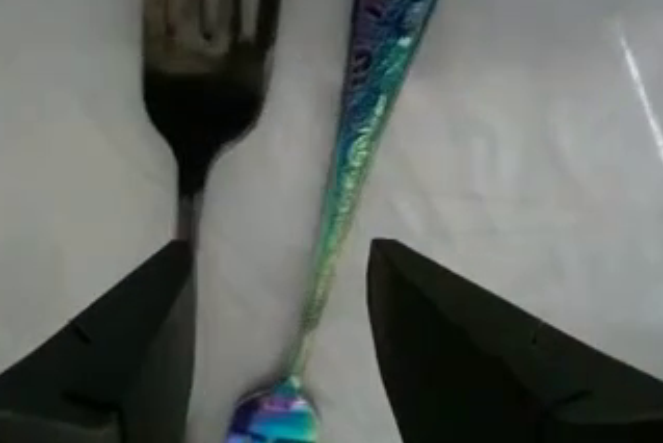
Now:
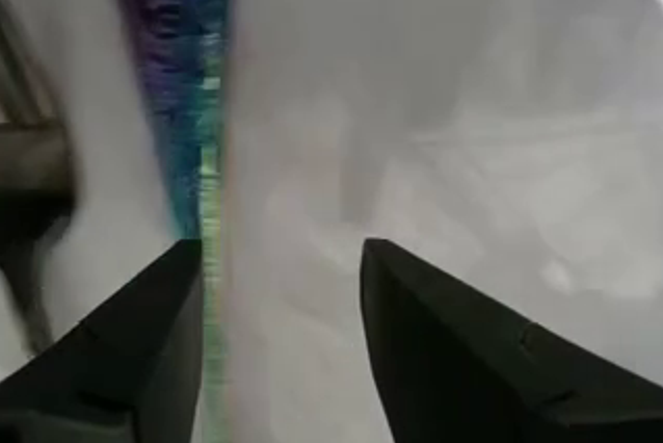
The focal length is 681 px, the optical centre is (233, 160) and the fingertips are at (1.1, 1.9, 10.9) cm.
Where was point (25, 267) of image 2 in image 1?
[202, 166]
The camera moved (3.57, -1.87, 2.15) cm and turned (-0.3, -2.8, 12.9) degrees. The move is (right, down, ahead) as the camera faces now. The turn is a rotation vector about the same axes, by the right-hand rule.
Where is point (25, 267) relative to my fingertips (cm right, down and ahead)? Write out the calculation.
In image 1: (202, 166)
Lens distortion: small
Without the rotation = (202, 166) rotated by (0.3, 2.8, -12.9) degrees = (237, 165)
Parallax in x = 237 − 25 = 212 px
Pixels from centre = 237 − 233 = 4 px
Depth = (focal length × move right − pixels from centre × move ahead) ÷ parallax = (681 × 3.57 − 4 × 2.15) ÷ 212 = (2431.17 − 8.6) ÷ 212 = 2422.57 ÷ 212 = 11.4 cm
Right of the camera = (x − centre x) × depth ÷ focal length = (25 − 233) × 11.4 ÷ 681 = -3.5 cm
Down from the camera = (y − centre y) × depth ÷ focal length = (267 − 160) × 11.4 ÷ 681 = 1.8 cm
Offset = (right, down, depth) − fingertips = (-3.5, 1.8, 11.4) − (1.1, 1.9, 10.9) = (-4.6, -0.1, 0.5) cm
Would the fingertips close on that exact spot? maybe
